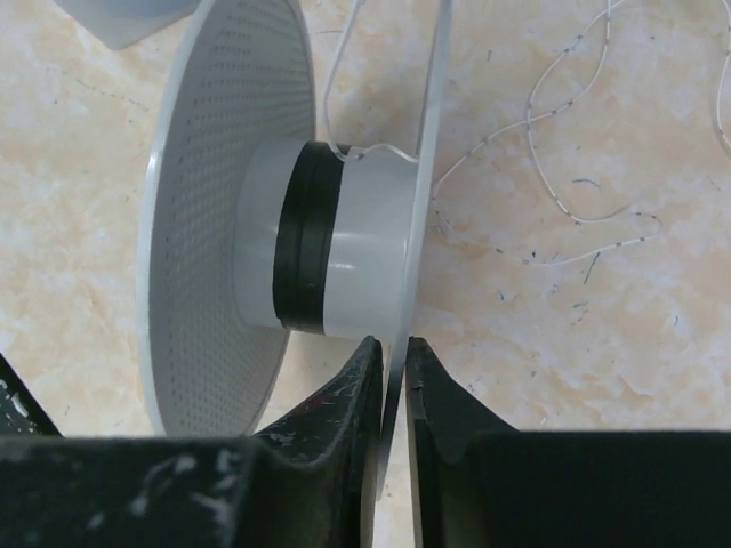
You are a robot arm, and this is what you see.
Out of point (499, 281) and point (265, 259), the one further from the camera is point (499, 281).
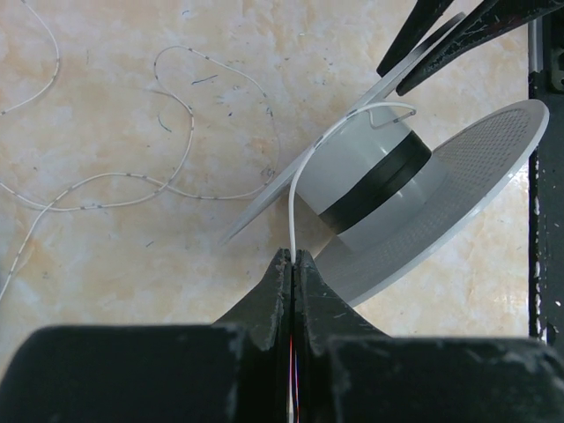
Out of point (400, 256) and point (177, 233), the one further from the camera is point (177, 233).
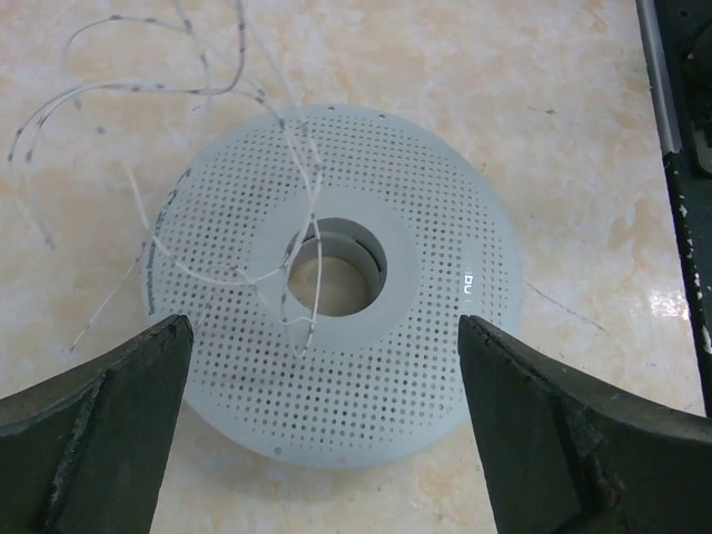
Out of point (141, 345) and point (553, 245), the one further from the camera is point (553, 245).
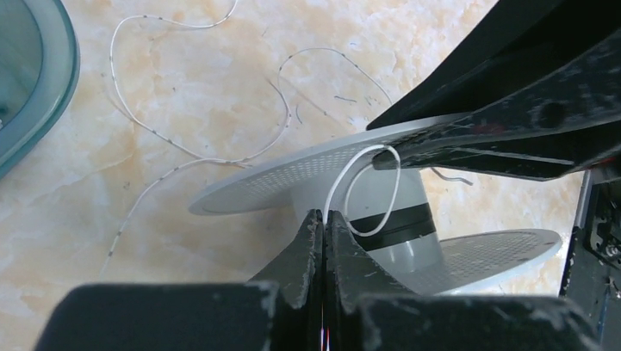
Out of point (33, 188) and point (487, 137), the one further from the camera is point (33, 188).
